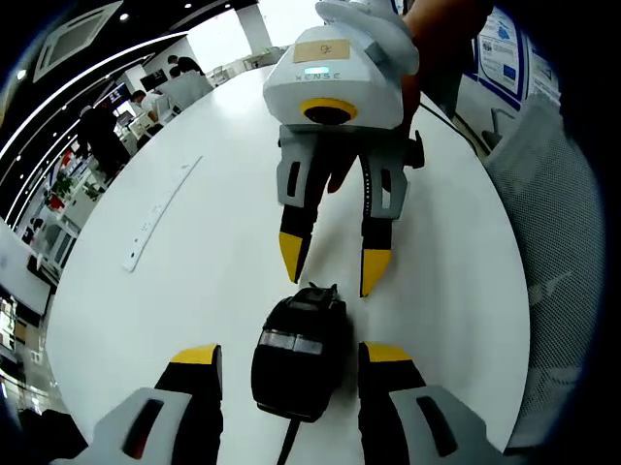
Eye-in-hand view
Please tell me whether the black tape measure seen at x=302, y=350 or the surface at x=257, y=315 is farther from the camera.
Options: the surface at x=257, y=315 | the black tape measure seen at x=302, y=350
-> the surface at x=257, y=315
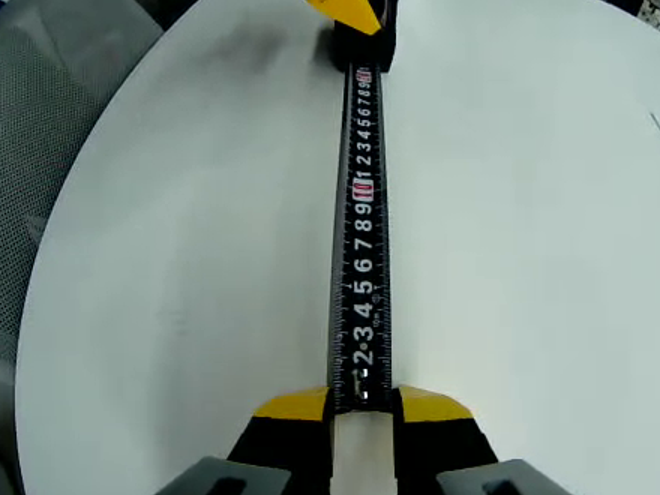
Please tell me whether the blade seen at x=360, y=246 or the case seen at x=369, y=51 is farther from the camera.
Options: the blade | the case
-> the case
